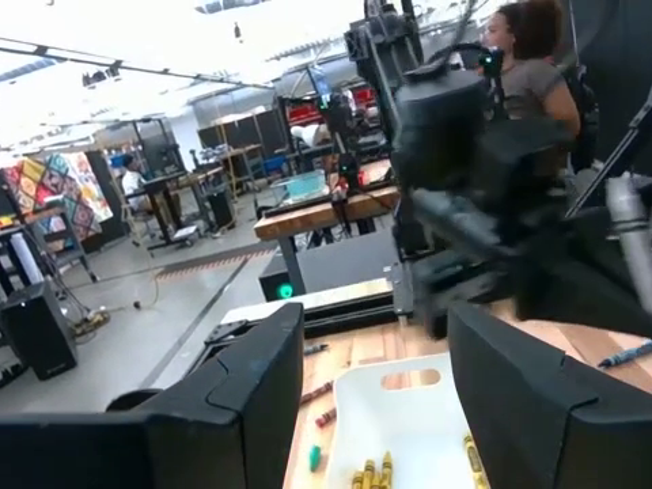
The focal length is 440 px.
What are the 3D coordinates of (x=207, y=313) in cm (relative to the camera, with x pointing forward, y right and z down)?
(347.0, -92.9, 53.8)

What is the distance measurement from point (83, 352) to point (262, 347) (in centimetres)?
391.8

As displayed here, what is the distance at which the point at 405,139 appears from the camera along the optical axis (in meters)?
0.328

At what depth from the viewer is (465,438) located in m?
0.400

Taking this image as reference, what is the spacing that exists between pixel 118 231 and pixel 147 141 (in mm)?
1329

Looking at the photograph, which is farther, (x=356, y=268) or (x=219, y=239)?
(x=219, y=239)

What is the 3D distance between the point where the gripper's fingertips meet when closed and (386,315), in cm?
57.4

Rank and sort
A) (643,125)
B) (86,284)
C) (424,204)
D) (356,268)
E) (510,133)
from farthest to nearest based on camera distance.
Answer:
(86,284), (356,268), (643,125), (424,204), (510,133)

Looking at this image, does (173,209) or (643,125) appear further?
(173,209)

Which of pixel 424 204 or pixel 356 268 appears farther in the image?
pixel 356 268

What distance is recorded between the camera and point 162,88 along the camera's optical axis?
17.865 feet

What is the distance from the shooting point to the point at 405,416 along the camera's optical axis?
0.420 metres

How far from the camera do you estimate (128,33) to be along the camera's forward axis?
17.033ft

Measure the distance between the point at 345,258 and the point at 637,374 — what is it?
1.239 meters

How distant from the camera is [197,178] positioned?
226.86 inches

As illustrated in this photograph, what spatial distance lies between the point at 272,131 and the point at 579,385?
5.835 m

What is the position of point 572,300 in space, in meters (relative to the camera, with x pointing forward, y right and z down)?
(0.250, 0.144, 0.033)

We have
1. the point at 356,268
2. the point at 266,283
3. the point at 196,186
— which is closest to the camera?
the point at 356,268

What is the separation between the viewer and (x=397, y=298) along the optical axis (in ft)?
2.250

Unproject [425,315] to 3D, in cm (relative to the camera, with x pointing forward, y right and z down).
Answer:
(27.1, 6.2, 4.4)

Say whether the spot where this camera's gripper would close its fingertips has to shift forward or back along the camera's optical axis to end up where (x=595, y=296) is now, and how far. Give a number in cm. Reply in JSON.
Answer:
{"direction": "forward", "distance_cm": 12.8}

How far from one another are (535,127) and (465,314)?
22.2 cm

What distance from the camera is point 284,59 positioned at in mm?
5447

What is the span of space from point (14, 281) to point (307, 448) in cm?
438.3

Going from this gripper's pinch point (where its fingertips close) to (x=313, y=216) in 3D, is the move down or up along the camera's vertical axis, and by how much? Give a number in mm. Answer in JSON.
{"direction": "up", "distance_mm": 127}

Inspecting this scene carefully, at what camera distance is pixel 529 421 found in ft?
0.227

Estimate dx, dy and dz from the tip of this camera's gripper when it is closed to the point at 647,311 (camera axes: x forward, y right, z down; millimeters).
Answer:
(109, 151, 15)
